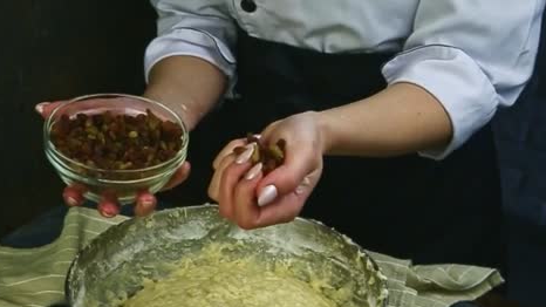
Operator: What's the camera's distance to the black apron?
Robot: 1.39 meters
Operator: For the log: distance between the black apron located at (377, 185) and the glass bowl located at (111, 177)?
Robot: 0.44 meters
Operator: Which is the more faraway one, the glass bowl located at (111, 177) or the folded cloth napkin?
Robot: the folded cloth napkin
Operator: Camera-wise, the spot at pixel (256, 213) or the spot at pixel (277, 56), which is closer?
Robot: the spot at pixel (256, 213)
Operator: how far away is the spot at pixel (287, 40) from the folded cloth napkin located at (49, 268)
Robot: 0.35 meters
